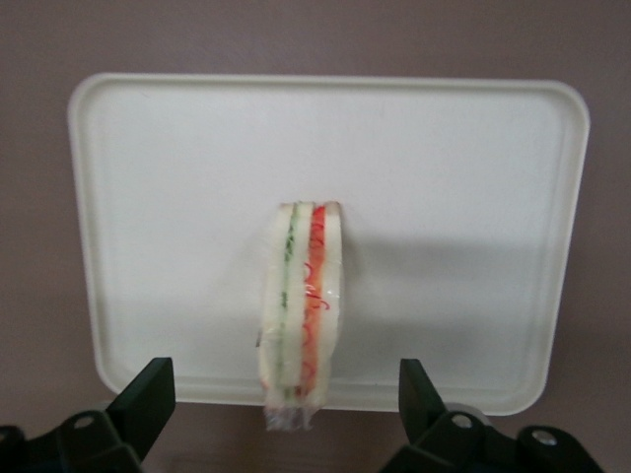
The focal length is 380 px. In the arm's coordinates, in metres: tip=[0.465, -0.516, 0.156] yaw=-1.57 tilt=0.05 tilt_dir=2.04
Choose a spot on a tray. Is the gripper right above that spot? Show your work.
Tray: pixel (452, 174)
Where the gripper would land: (302, 303)
Offset right in the image ≈ 0.108 m
Offset up in the image ≈ 0.077 m
Image right, in the arm's axes = (cos(yaw), sin(yaw)) = (cos(-1.57), sin(-1.57)) = (0.001, -1.000)
Image up, in the arm's axes = (-sin(yaw), cos(yaw)) = (1.000, 0.001)
Move = offset right × image right + offset up × image up = 0.108 × (0.001, -1.000) + 0.077 × (1.000, 0.001) = (0.077, -0.108) m
Goal = tip + move = (0.465, -0.516) + (0.077, -0.108) = (0.542, -0.624) m
Distance to move = √(0.077² + (-0.108)²) = 0.133 m
Lined up (within 0.02 m)? 0.133 ≥ 0.02, so no
